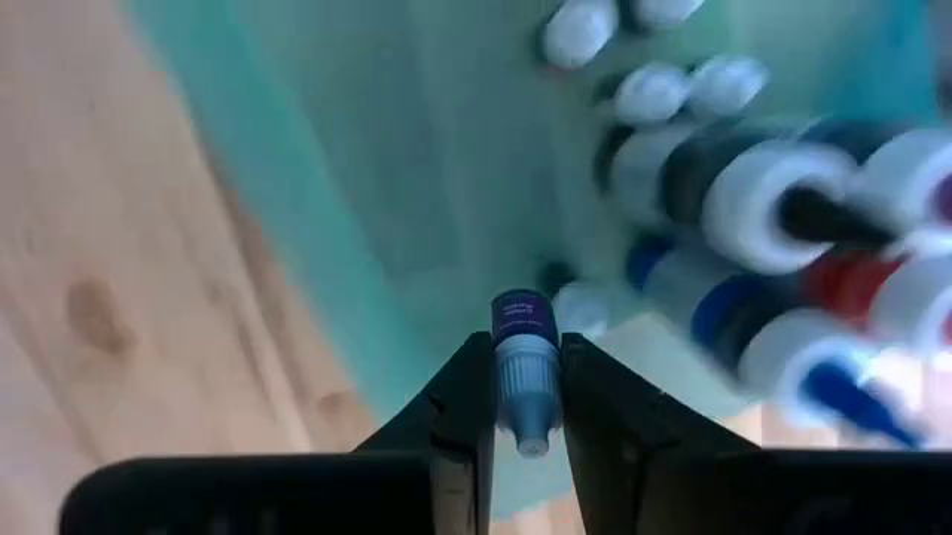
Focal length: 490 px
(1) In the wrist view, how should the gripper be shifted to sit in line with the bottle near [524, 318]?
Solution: 0.2 centimeters to the left and 0.8 centimeters up, roughly.
